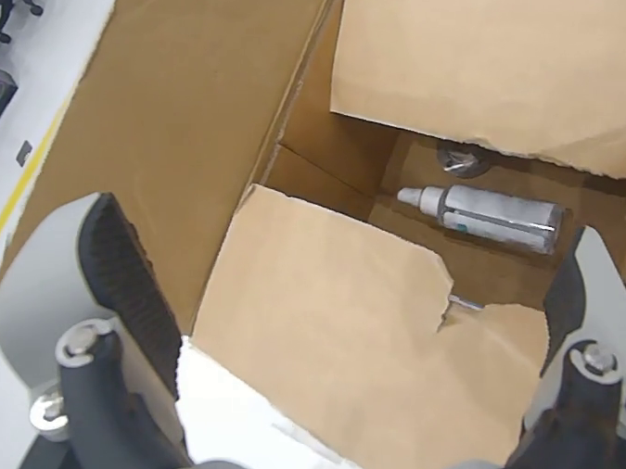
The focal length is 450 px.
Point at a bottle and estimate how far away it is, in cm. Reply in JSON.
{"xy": [489, 218], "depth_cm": 31.9}
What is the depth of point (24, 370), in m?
0.083
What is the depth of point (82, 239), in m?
0.091
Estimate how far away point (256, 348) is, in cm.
27.9
